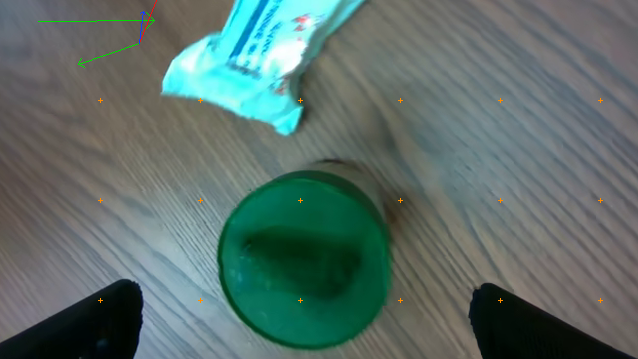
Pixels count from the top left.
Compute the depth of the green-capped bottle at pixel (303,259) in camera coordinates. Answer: 12.0cm
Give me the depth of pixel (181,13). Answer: 20.8cm
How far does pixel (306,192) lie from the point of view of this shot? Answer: 11.9cm
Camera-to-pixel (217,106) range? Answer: 21.0cm
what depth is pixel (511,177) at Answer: 18.7cm
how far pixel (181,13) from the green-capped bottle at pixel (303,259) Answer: 18.0cm
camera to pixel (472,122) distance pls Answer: 18.7cm
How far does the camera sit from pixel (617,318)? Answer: 18.5cm
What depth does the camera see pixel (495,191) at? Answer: 18.9cm
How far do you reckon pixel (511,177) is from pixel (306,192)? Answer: 13.1cm
